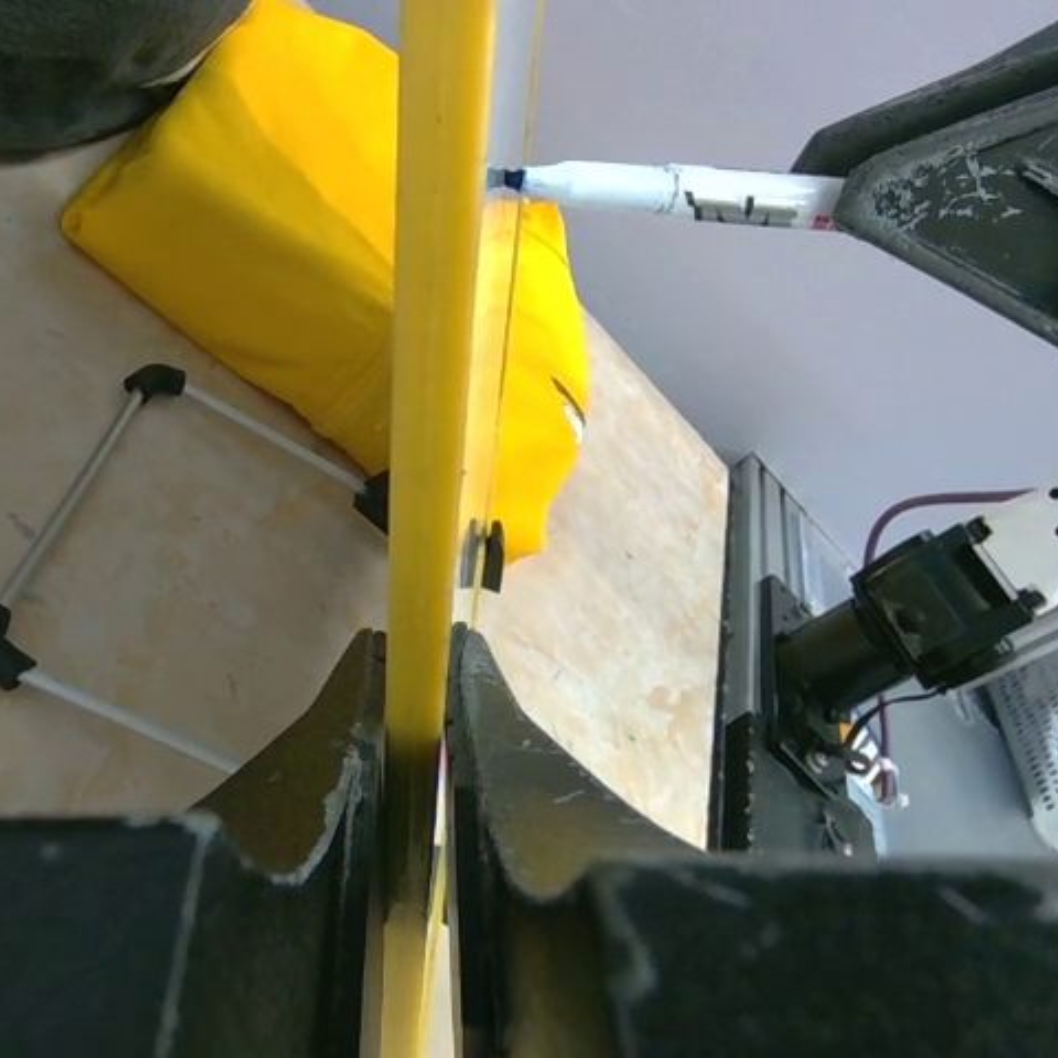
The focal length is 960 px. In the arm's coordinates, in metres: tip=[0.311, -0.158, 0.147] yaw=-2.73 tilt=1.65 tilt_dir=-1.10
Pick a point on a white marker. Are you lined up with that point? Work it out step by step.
White marker: pixel (726, 197)
Where the gripper would land if it went straight down: (62, 946)
Error right in the image: about 0.022 m
Error up in the image: about 0.075 m
Image right, in the arm's axes = (cos(yaw), sin(yaw)) = (cos(-2.73), sin(-2.73)) = (-0.916, -0.400)
Image up, in the arm's axes = (-sin(yaw), cos(yaw)) = (0.400, -0.916)
Move = error right * image right + error up * image up = 0.022 * (-0.916, -0.400) + 0.075 * (0.400, -0.916) = (0.010, -0.077) m
Target = tip + move = (0.311, -0.158) + (0.010, -0.077) = (0.321, -0.235) m
Length of the move = sqrt(0.010^2 + (-0.077)^2) = 0.078 m
Lined up (within 0.02 m)? 0.078 >= 0.02, so no
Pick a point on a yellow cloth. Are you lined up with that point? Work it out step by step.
Yellow cloth: pixel (232, 214)
Where the gripper would land if it went straight down: (62, 946)
Error right in the image: about -0.026 m, ignoring height (the point only appears right of the landing spot because of the viewpoint)
Error up in the image: about 0.261 m
Image right, in the arm's axes = (cos(yaw), sin(yaw)) = (cos(-2.73), sin(-2.73)) = (-0.916, -0.400)
Image up, in the arm's axes = (-sin(yaw), cos(yaw)) = (0.400, -0.916)
Move = error right * image right + error up * image up = -0.026 * (-0.916, -0.400) + 0.261 * (0.400, -0.916) = (0.128, -0.229) m
Target = tip + move = (0.311, -0.158) + (0.128, -0.229) = (0.439, -0.387) m
Length of the move = sqrt(0.128^2 + (-0.229)^2) = 0.262 m
Lined up (within 0.02 m)? 0.262 >= 0.02, so no
